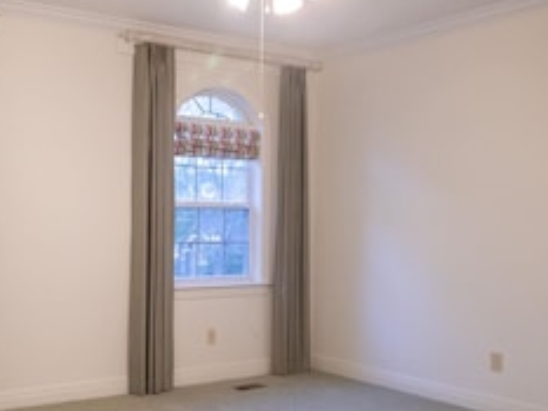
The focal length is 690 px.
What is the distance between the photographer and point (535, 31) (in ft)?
15.3

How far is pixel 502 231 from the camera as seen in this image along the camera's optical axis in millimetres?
4784

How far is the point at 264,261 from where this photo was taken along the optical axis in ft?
18.1

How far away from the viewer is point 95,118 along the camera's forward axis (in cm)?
451

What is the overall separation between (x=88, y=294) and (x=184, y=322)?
33.2 inches

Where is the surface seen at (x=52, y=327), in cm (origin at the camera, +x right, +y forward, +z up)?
(-144, 428, -80)

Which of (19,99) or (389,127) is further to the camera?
(389,127)

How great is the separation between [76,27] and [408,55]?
2.36 metres

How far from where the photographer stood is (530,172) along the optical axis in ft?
15.4

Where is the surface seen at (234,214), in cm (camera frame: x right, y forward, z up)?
(-35, 553, -8)

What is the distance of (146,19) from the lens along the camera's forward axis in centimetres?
467

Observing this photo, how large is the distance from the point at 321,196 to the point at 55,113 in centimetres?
236

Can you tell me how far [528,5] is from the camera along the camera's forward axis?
15.2 feet

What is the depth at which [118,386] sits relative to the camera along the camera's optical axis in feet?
15.0

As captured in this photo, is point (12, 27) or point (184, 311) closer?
point (12, 27)

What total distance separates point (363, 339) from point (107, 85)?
2715mm

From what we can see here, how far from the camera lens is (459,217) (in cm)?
498

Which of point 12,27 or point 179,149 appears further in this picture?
point 179,149

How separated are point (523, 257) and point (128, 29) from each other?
2.91 meters

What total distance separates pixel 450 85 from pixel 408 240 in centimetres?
110

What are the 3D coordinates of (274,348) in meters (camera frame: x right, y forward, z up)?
(-0.03, 5.48, -1.13)
